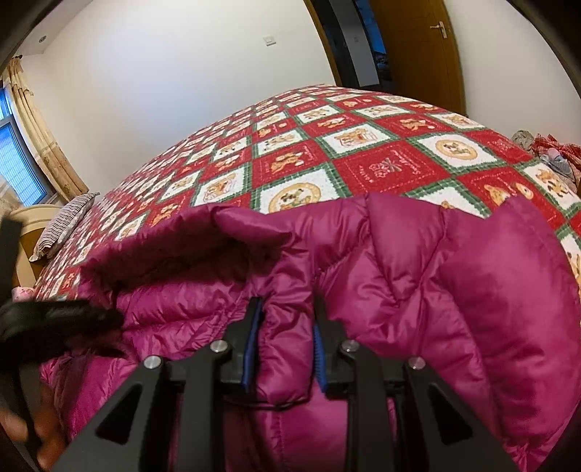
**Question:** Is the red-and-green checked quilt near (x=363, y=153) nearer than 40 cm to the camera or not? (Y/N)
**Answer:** Y

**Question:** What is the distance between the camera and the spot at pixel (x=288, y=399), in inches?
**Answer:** 3.0 in

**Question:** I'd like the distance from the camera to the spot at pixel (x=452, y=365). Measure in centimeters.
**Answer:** 6.2 cm

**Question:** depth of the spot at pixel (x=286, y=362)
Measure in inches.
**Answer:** 3.4 in

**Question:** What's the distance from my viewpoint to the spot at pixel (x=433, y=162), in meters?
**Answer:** 0.169 m

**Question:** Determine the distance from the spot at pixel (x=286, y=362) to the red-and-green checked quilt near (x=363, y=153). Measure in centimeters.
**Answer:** 22.3 cm

